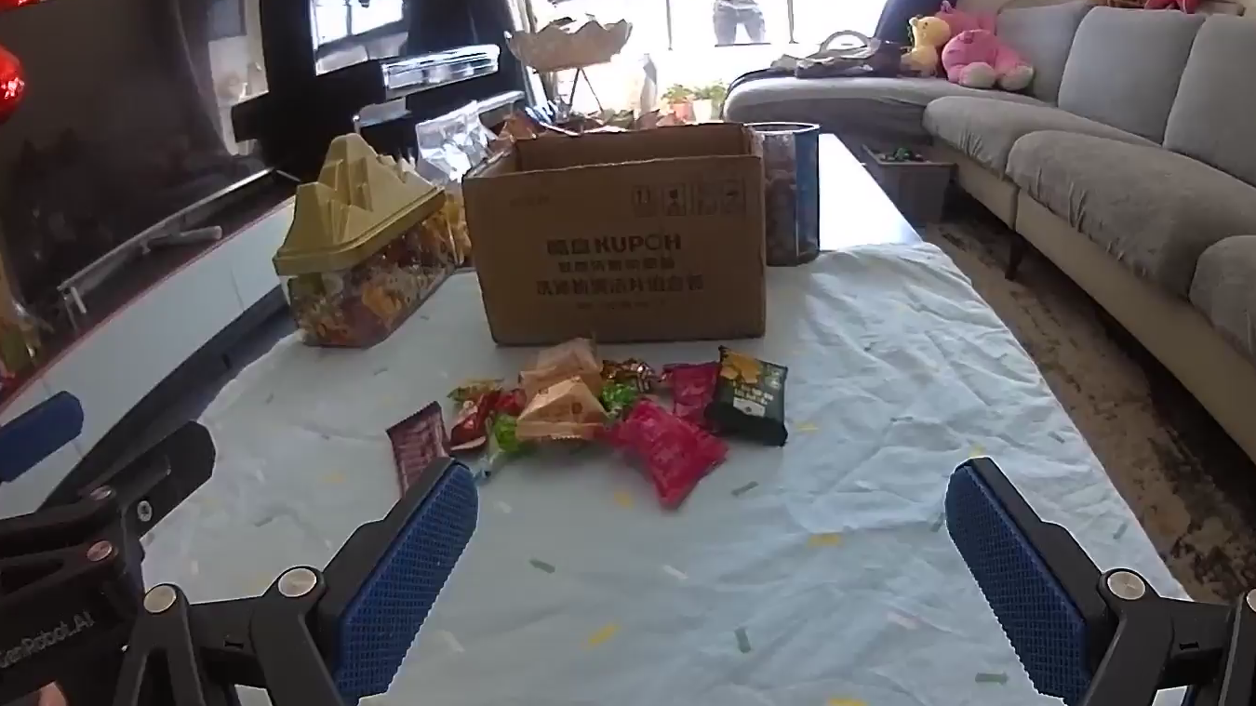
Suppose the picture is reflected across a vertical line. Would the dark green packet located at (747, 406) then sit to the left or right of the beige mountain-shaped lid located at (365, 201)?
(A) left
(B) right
A
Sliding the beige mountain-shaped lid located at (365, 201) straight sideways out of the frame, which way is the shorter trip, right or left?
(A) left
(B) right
A
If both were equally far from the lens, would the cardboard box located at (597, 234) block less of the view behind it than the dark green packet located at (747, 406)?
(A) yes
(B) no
B
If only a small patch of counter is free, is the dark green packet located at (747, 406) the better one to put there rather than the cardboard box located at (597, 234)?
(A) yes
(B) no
A
